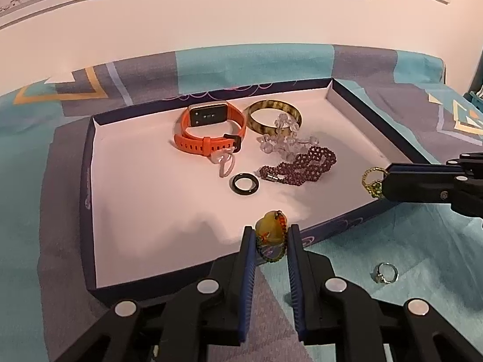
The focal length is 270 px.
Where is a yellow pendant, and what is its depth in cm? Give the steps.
Location: (270, 226)
Opposite edges: (270, 211), (274, 262)
Span in pixels = √((274 − 270)² + (262 − 211)²) = 51 px
Actual span ≈ 2.5 cm
Distance = focal length × actual span ÷ span in pixels = 270 × 2.5 ÷ 51 = 13.2 cm
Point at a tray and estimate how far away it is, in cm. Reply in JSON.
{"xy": [89, 190], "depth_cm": 17.6}
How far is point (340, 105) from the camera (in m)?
0.340
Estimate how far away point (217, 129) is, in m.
0.280
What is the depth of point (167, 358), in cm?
5.0
